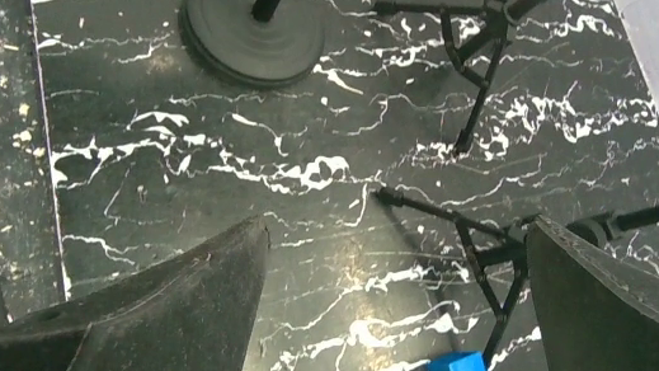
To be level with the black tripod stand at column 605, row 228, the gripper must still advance 3.4 inches.
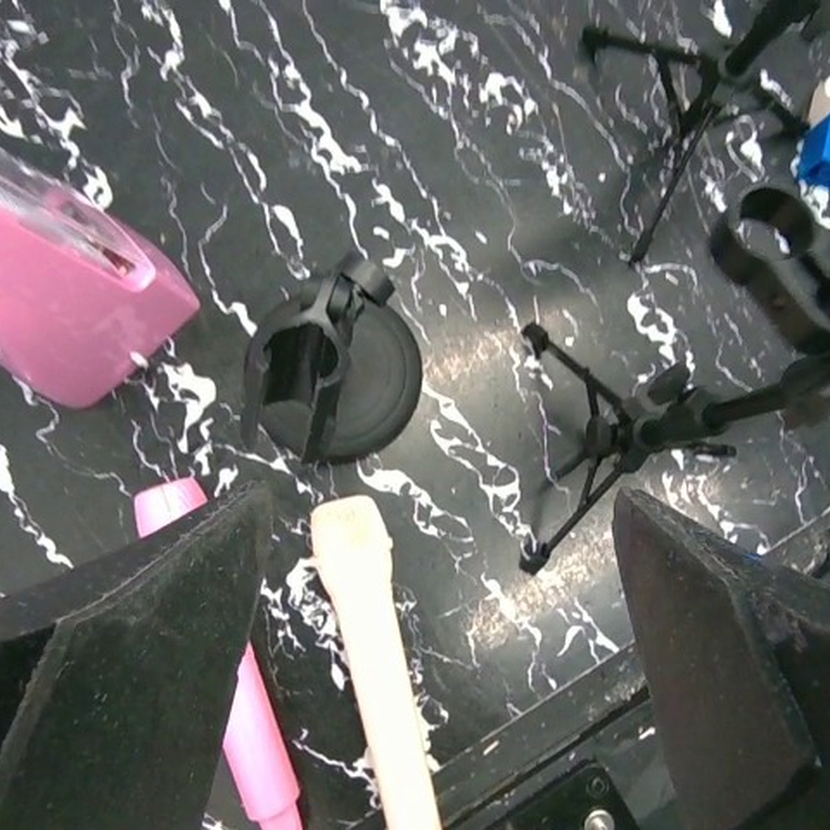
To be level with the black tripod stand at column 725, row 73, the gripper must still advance 13.7 inches.
